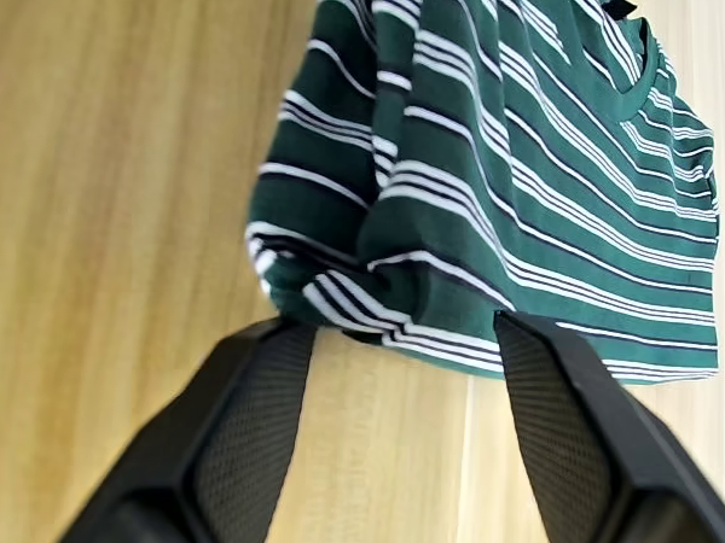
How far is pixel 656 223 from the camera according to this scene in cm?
24.1

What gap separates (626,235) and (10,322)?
278mm

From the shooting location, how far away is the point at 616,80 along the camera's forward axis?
0.730 ft

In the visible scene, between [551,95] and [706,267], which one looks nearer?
[551,95]

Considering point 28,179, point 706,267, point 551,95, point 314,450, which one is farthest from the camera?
point 706,267

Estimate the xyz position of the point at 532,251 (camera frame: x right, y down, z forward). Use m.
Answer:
(0.079, -0.009, 0.169)

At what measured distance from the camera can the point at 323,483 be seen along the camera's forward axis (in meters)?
0.12

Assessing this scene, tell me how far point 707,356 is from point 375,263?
0.994 ft

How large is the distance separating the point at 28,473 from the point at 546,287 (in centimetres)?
19.5

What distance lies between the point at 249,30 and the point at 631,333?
24.5 cm

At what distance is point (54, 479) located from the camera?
0.09m

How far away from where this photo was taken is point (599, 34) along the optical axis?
21.5 centimetres

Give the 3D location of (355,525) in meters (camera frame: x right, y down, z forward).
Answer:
(-0.002, 0.092, 0.127)

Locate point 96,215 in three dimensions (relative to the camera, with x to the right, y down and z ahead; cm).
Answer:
(-6.7, -1.4, 9.5)

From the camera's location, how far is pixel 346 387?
12.8 cm

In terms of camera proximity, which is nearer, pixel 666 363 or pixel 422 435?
pixel 422 435

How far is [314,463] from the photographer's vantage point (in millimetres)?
121

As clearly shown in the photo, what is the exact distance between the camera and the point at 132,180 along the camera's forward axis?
3.88 inches

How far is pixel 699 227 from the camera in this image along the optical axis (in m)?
0.27

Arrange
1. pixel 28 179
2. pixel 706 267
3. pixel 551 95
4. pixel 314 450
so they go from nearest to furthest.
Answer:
pixel 28 179, pixel 314 450, pixel 551 95, pixel 706 267

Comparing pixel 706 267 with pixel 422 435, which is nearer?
pixel 422 435

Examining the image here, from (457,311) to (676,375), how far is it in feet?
0.76

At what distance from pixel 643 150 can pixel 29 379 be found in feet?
1.06
